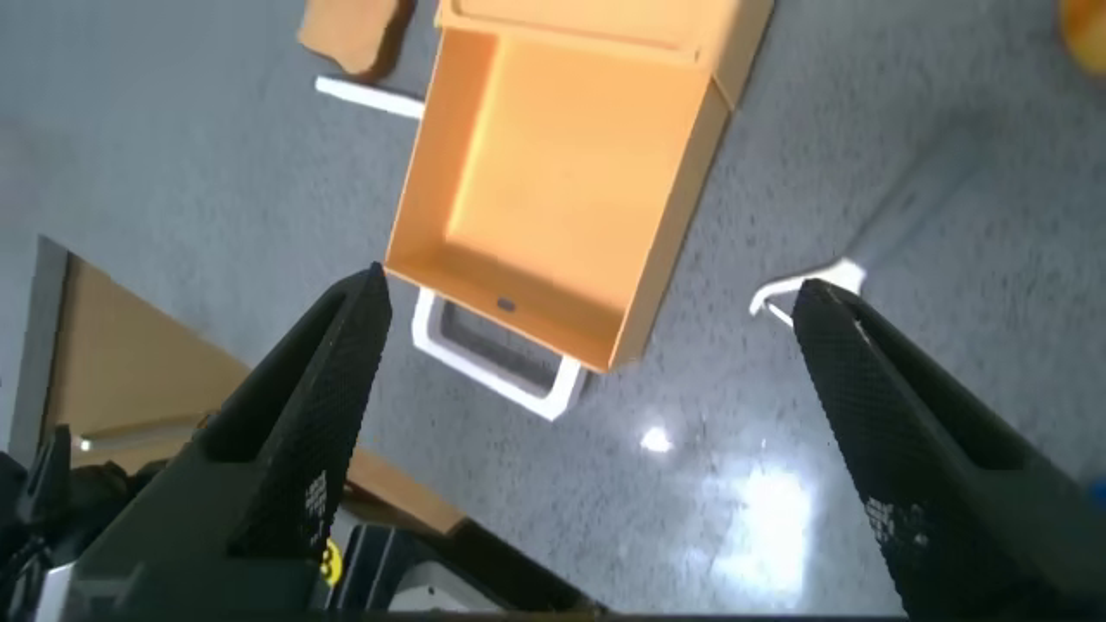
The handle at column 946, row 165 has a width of 2.7 cm.
